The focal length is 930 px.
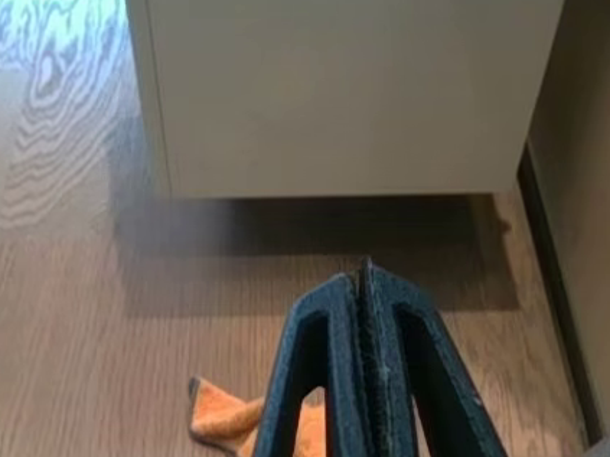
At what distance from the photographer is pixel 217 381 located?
0.94 meters

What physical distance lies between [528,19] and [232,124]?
288 millimetres

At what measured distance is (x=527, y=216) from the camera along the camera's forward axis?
3.677 ft

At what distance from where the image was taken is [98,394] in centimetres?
92.2

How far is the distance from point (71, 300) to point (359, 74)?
0.40m

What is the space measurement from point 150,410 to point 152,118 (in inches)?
11.39

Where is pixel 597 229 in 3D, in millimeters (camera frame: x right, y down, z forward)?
(270, 2, 875)

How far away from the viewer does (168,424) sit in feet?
2.95

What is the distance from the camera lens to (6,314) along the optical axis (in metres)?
0.99

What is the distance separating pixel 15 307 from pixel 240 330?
9.87 inches

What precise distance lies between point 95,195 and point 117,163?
6.2cm

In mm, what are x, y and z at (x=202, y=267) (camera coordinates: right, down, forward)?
(-124, 46, 1051)

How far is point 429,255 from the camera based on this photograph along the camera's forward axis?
107.7 cm

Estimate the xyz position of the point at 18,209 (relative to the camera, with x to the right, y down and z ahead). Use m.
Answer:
(-0.352, -0.022, 1.100)

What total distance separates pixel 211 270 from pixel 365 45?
1.091 feet

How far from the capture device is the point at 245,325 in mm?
992

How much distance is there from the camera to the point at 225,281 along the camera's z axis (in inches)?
40.74

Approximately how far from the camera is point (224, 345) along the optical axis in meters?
0.97
